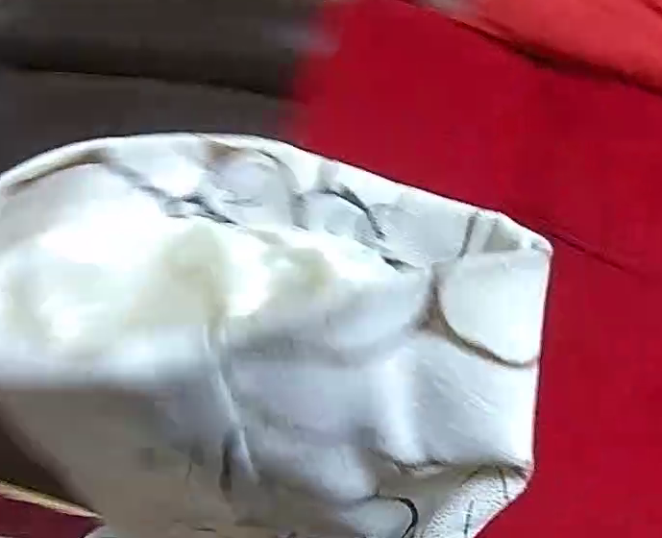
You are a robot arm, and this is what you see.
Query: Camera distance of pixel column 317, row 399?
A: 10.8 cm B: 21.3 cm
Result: A
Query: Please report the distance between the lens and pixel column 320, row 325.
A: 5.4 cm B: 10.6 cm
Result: B
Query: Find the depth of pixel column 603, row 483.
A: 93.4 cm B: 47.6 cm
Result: B
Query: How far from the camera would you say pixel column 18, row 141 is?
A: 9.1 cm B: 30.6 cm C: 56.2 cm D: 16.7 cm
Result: C
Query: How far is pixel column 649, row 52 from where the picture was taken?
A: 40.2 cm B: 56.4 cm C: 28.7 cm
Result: B
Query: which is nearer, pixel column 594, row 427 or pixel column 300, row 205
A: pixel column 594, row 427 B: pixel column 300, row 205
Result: B
